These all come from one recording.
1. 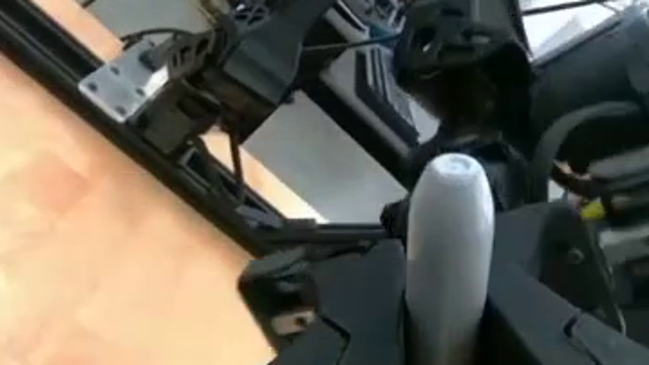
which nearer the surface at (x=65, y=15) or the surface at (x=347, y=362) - The surface at (x=347, y=362).
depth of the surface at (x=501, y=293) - 8 centimetres.
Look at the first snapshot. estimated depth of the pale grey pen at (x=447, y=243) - 7 centimetres.
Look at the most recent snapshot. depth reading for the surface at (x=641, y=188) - 20 centimetres.
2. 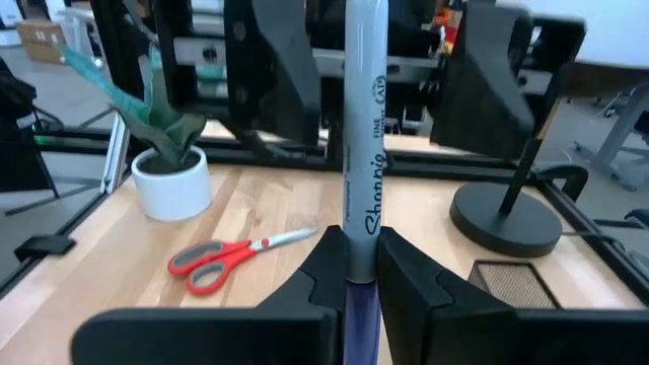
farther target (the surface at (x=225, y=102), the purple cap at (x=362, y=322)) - The surface at (x=225, y=102).
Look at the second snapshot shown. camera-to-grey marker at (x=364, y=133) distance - 9 centimetres.
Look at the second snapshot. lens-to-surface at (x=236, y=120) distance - 15 centimetres.
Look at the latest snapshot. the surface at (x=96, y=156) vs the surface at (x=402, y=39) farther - The surface at (x=96, y=156).
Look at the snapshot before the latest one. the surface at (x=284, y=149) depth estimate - 288 centimetres.
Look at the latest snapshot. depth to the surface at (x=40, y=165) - 170 centimetres.
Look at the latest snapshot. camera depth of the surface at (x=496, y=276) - 28 centimetres.
